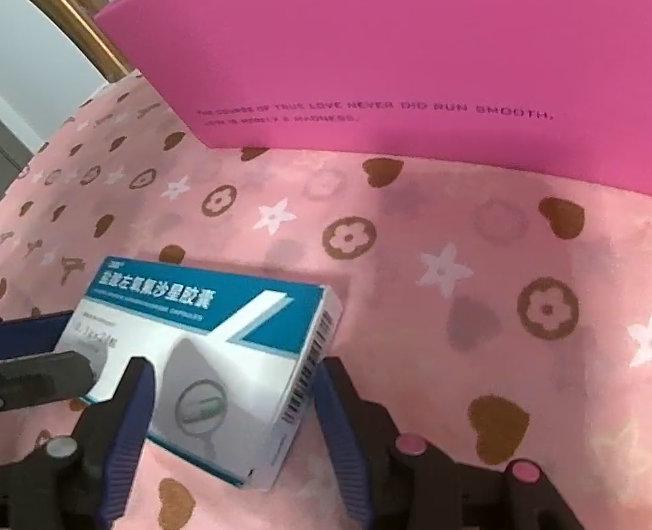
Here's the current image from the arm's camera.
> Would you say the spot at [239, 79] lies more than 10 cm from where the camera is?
yes
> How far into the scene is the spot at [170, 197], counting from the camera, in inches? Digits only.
8.7
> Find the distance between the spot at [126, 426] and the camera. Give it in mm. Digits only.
80
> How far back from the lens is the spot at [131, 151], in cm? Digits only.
27.7
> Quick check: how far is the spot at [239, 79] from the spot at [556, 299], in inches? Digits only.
6.1
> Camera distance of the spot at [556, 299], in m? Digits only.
0.115
